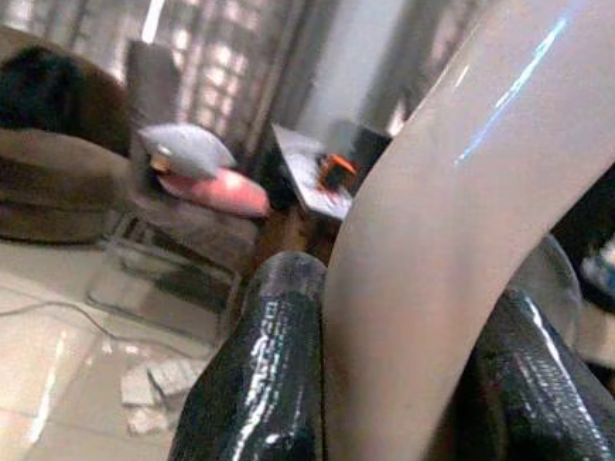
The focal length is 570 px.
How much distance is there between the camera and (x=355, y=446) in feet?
0.235

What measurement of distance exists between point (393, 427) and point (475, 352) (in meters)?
0.014

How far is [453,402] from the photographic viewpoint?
0.067 meters

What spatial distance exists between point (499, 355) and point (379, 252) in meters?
0.018

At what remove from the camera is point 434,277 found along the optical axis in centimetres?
6.5

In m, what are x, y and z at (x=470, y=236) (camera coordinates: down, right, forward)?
(0.001, 0.019, 0.065)

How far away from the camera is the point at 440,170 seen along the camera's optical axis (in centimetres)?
6.4

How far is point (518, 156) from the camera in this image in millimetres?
63

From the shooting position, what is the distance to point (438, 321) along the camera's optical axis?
65 mm

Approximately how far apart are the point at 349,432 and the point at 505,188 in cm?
3.6

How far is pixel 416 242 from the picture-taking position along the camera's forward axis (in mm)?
65

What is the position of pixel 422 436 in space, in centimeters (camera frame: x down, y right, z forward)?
(2.5, 1.4, 6.8)

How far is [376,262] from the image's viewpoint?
0.066 meters

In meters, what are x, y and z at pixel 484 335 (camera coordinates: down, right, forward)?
(0.012, 0.021, 0.067)

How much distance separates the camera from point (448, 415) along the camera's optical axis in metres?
0.068

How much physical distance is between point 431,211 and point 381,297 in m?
0.012

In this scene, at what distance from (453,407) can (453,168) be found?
0.093ft
